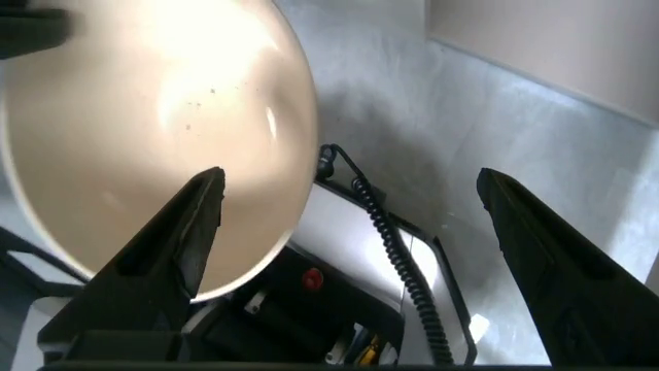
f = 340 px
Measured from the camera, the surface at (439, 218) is 622 millimetres away.
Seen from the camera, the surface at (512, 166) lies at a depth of 582 millimetres.
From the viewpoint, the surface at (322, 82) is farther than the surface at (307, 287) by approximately 199 millimetres.
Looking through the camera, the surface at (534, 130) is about 568 millimetres away.
